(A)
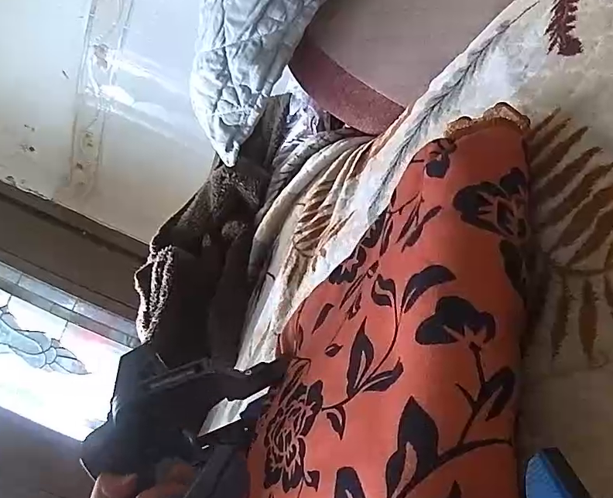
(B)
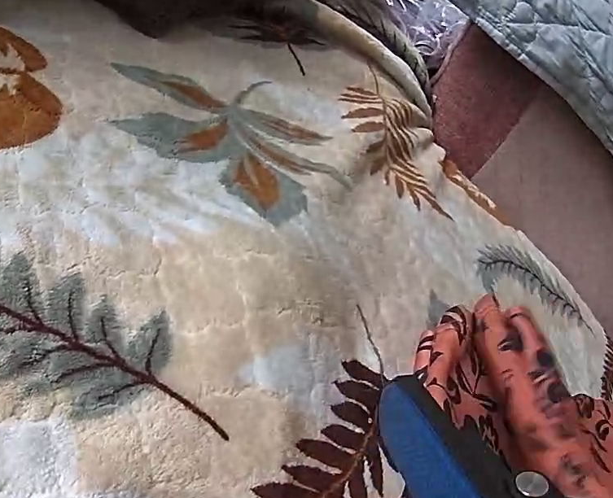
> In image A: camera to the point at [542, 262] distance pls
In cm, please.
20.1
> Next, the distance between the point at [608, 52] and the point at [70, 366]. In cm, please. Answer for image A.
128.4
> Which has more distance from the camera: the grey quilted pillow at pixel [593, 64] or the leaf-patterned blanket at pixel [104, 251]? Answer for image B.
grey quilted pillow
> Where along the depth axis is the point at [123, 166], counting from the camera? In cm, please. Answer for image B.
24.0
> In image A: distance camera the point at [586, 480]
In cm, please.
12.5
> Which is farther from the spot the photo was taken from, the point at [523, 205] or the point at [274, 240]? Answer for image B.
point at [523, 205]
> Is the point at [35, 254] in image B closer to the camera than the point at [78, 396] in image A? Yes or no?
Yes.
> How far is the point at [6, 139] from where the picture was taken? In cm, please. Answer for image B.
20.6
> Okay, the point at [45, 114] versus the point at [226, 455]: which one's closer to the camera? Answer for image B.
point at [226, 455]
